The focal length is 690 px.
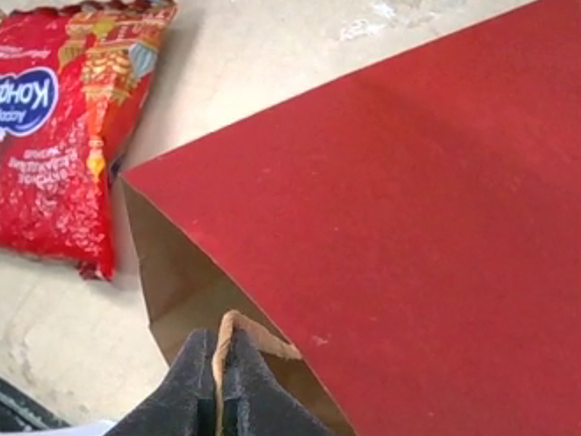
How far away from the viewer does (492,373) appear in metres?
0.215

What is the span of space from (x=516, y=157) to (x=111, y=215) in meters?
0.373

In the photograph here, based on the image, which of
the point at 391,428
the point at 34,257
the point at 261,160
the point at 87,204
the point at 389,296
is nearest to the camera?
the point at 391,428

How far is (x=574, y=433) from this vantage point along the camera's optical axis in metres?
0.211

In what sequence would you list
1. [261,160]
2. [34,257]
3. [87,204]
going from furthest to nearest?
[34,257] → [87,204] → [261,160]

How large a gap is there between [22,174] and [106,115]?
0.294ft

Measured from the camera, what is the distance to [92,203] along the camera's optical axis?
20.48 inches

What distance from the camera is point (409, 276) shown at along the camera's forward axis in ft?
0.757

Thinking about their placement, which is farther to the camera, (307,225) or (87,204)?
(87,204)

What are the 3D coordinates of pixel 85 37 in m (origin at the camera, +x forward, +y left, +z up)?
(0.564, 0.169, 0.148)

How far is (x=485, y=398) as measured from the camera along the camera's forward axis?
20.9 cm

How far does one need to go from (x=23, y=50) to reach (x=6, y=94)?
0.044 m

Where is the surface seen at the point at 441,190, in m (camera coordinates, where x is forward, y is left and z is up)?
(0.263, -0.055, 0.010)

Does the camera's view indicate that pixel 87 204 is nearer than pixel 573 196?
No

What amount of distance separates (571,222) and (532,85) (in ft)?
0.265

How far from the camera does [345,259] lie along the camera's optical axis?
0.228 m

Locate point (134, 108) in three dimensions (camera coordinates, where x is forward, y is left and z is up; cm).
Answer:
(54.9, 12.5, 8.7)

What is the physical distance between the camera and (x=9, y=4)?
26.74 inches

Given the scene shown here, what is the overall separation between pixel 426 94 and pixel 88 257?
32.6cm

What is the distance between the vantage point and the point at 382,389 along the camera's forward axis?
19.9 cm

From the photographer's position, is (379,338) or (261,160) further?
(261,160)

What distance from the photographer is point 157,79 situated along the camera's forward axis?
0.584 m

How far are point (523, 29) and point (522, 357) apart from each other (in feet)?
0.624
